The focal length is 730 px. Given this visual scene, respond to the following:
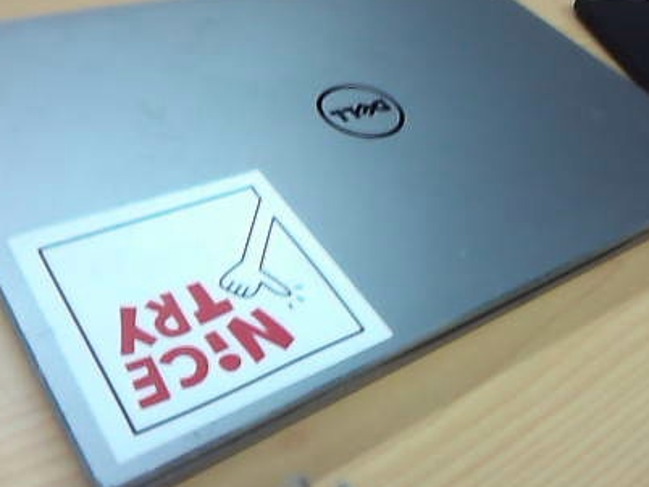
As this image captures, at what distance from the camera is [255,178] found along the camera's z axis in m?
0.284

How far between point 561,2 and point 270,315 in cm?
36.9

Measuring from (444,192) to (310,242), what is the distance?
2.58 inches

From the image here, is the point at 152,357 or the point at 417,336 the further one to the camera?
the point at 417,336

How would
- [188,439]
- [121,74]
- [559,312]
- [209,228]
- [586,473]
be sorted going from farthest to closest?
[121,74], [559,312], [209,228], [586,473], [188,439]

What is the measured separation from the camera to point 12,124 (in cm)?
28.6

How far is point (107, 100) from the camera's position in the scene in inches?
12.01

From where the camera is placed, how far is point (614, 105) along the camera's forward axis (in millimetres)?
366

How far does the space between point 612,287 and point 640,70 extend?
18.6 cm

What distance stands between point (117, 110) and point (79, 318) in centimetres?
10.7

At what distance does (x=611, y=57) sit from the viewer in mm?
446

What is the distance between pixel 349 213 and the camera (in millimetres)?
278

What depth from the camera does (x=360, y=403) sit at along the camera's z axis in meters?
0.242

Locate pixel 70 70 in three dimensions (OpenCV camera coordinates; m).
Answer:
(-0.106, -0.073, 0.316)

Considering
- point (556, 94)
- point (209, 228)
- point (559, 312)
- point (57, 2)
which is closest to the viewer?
point (209, 228)

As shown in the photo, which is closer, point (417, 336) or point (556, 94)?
point (417, 336)

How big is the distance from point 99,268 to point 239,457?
0.075 metres

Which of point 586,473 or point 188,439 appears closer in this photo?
point 188,439

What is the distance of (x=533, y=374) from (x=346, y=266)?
0.078m

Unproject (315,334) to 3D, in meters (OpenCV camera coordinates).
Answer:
(-0.003, 0.029, 0.235)

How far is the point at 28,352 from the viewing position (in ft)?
0.716

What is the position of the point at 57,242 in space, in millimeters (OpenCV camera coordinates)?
(-86, 0, 247)

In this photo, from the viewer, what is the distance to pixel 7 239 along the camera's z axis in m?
0.246
